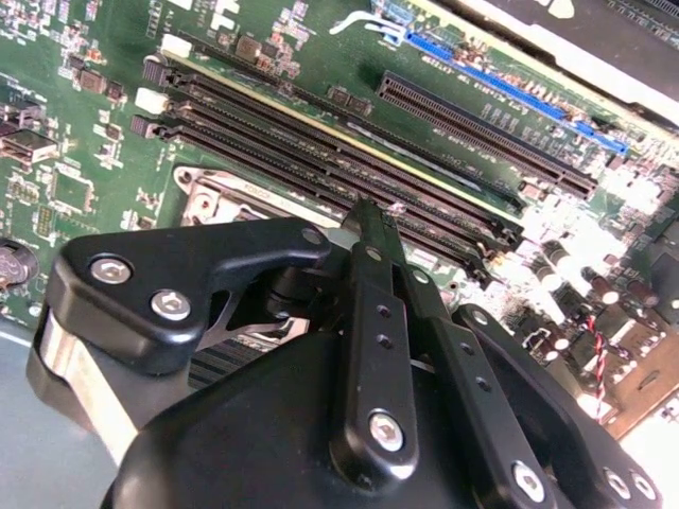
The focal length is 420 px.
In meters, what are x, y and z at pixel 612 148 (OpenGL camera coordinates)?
(0.105, 0.039, -0.159)

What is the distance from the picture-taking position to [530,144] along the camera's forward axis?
156 mm

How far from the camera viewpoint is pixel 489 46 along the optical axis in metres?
0.085

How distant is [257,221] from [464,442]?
0.224 ft

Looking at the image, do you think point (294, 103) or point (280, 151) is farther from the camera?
point (280, 151)

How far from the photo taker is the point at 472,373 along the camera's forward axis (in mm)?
84

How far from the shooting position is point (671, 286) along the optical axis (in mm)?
176

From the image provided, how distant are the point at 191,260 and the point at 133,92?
4.49 inches

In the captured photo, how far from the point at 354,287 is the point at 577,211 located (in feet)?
0.401

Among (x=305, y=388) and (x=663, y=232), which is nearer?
(x=305, y=388)

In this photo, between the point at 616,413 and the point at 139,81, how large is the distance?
0.786ft

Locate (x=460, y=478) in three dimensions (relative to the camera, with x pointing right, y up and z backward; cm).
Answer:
(2.0, -3.7, -6.8)

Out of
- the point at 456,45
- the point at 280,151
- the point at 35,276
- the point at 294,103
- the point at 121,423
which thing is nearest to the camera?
the point at 121,423

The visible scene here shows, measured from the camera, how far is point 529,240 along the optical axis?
0.523 ft

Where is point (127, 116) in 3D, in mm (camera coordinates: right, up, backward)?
(-84, 55, -167)

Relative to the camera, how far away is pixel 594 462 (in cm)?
8.0

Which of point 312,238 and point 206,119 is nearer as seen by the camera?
point 312,238

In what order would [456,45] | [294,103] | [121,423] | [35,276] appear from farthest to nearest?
[35,276] → [294,103] → [456,45] → [121,423]

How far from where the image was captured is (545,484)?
0.214ft

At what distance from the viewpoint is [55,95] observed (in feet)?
0.543

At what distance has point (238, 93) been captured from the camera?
15.4 cm

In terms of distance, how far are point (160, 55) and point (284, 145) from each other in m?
0.054
